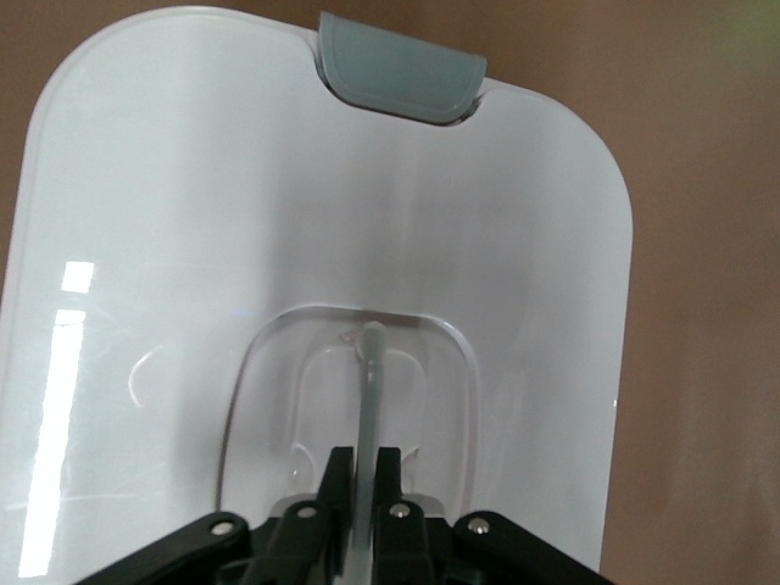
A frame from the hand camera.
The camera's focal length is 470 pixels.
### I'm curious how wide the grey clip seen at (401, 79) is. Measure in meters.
0.032 meters

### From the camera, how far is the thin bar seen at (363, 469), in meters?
0.148 meters

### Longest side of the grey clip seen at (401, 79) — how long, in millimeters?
69 millimeters

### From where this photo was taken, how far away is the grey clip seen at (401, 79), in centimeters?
19.6 centimeters

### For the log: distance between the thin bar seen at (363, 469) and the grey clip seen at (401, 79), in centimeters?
15.3 centimeters

